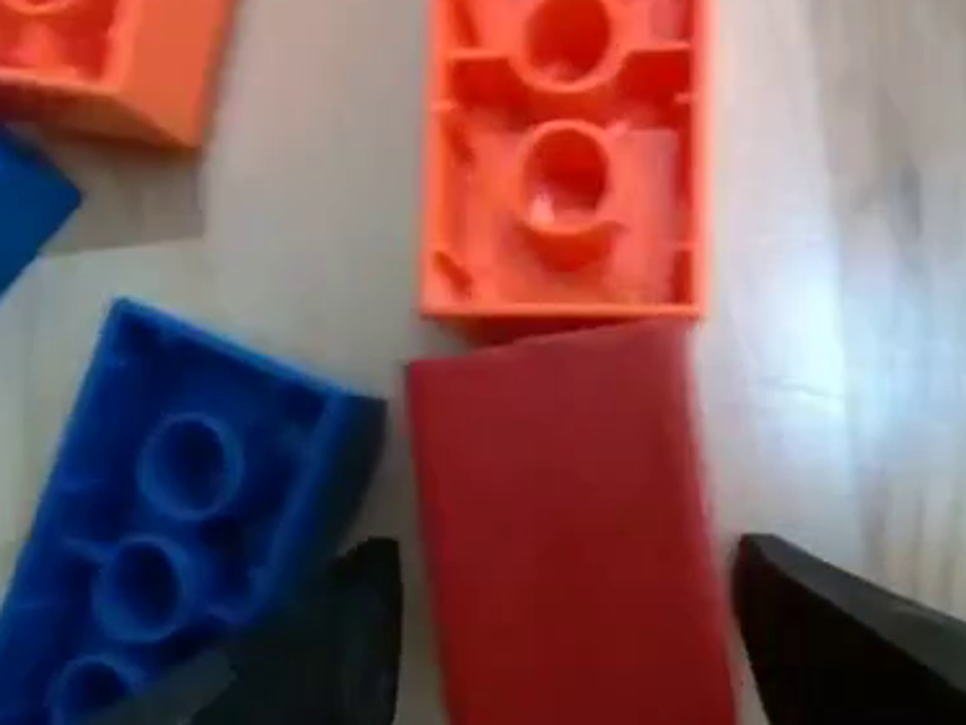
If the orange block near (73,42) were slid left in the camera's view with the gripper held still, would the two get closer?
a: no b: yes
a
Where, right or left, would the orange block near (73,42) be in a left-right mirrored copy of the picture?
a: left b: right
b
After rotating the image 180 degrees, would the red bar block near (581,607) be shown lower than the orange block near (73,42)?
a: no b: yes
a
